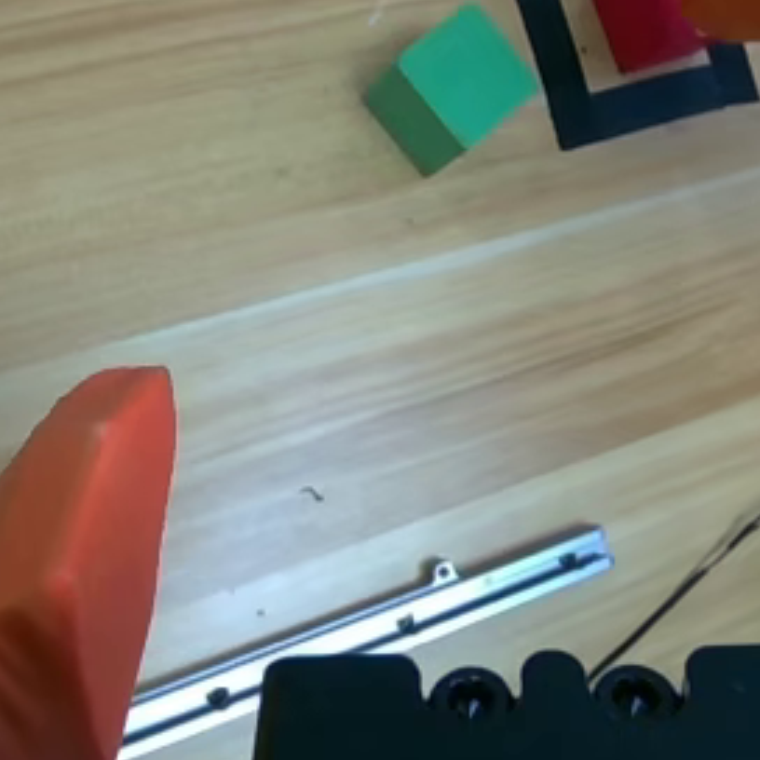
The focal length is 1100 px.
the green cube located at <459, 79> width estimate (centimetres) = 5.2
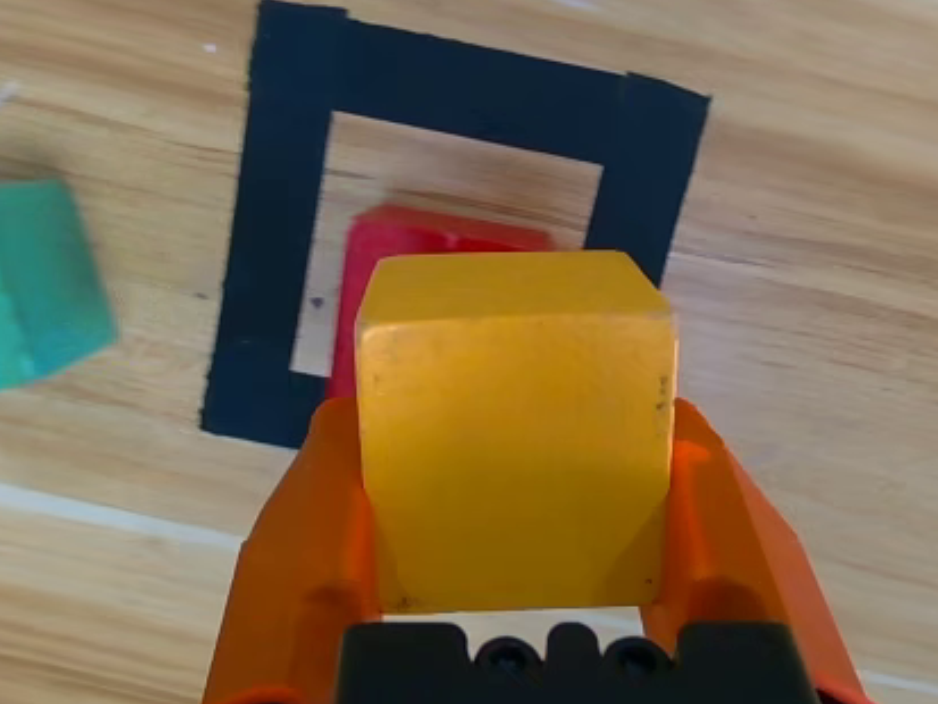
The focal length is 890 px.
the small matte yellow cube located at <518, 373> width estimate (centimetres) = 3.8
